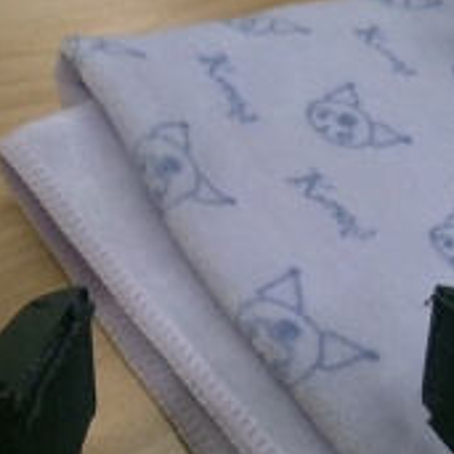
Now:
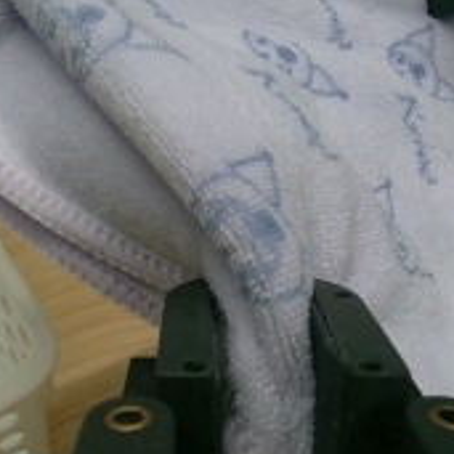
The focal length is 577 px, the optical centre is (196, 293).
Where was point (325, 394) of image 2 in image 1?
on the gripper
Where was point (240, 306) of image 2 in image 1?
moved
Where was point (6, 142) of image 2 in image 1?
moved
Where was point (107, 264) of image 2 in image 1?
moved
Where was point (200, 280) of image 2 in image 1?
moved
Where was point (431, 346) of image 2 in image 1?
out of view
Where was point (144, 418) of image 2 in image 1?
on the gripper
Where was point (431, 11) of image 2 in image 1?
out of view
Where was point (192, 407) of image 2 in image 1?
on the gripper
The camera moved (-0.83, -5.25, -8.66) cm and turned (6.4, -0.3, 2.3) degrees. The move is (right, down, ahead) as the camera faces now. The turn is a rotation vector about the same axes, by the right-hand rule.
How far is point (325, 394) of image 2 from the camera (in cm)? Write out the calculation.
Same point in image 1: it moves with the camera, so can't triangulate
Depth by eye ≈ 8.5 cm
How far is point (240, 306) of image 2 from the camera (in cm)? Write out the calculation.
Same point in image 1: it moved, so can't triangulate
Depth by eye ≈ 9.1 cm
